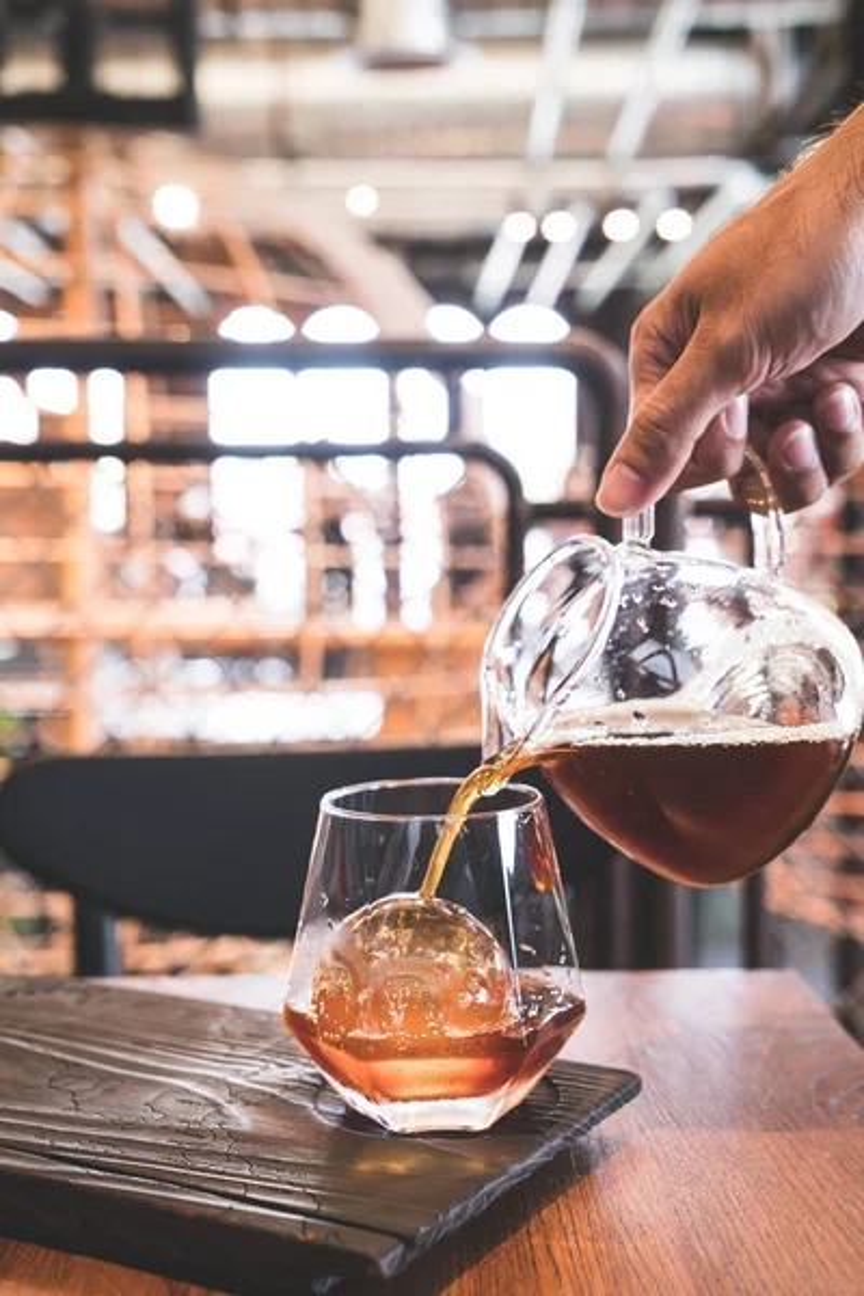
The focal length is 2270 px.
The width of the drinking glass is 8.0 cm.
From where the picture was taken, the drinking glass is about 63.2 cm away.
